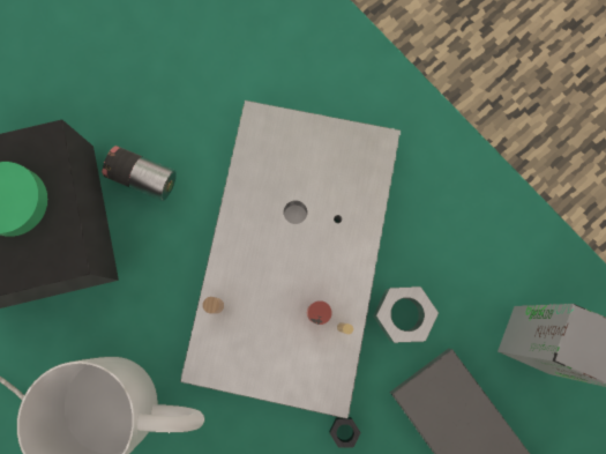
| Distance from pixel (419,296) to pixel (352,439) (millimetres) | 113 |
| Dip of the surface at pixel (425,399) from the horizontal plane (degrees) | 0 |
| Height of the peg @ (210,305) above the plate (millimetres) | 30 |
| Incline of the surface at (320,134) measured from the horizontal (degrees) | 0 |
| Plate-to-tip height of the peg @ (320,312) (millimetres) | 40 |
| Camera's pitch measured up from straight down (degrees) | 9 |
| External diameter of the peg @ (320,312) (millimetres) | 15 |
